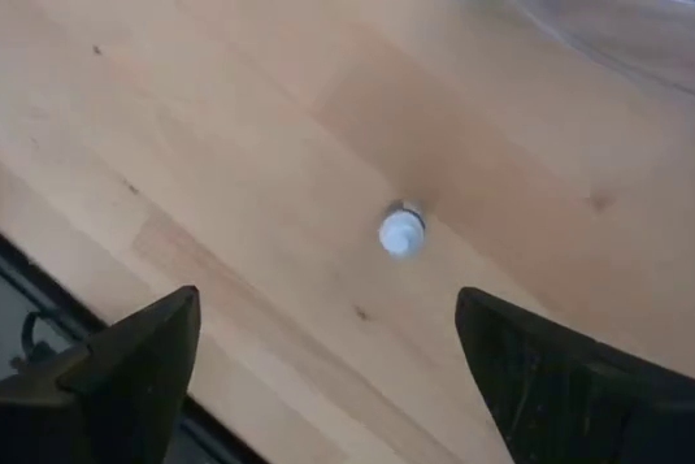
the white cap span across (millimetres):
17
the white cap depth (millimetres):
163
